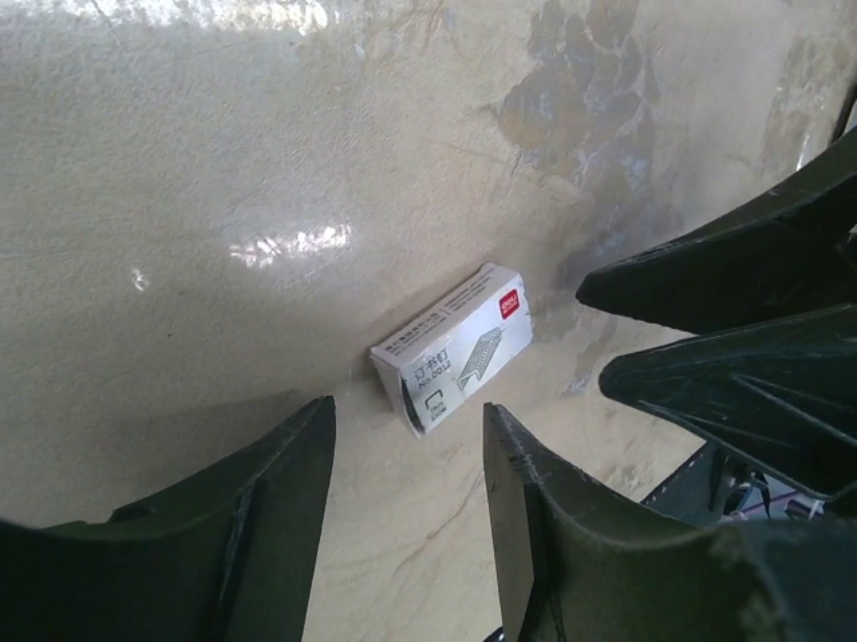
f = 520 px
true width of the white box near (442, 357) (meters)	0.032
